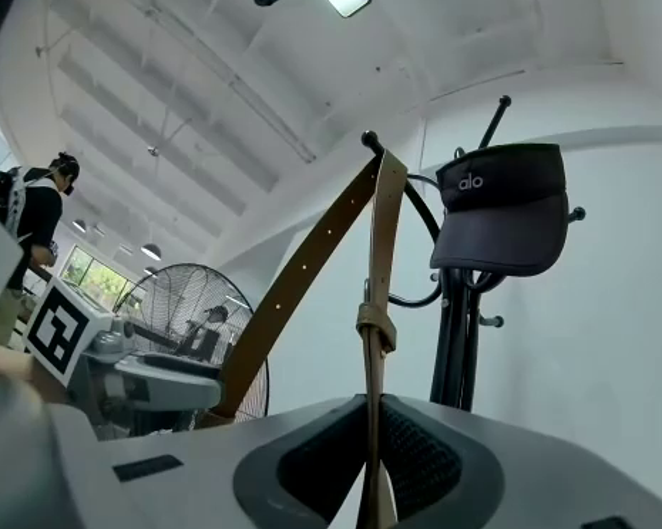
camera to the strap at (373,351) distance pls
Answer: The strap at (373,351) has a depth from the camera of 105 mm.
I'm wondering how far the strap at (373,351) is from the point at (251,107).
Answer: The estimated distance from the strap at (373,351) to the point at (251,107) is 2890 mm.
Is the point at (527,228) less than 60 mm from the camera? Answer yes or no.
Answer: No.
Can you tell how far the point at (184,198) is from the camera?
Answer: The camera sees the point at (184,198) at a depth of 3693 mm.
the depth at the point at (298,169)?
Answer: The point at (298,169) lies at roughly 2885 mm from the camera.
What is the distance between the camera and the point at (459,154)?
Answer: From where the picture was taken, the point at (459,154) is about 415 mm away.
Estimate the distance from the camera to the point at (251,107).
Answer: The point at (251,107) lies at roughly 2160 mm from the camera.
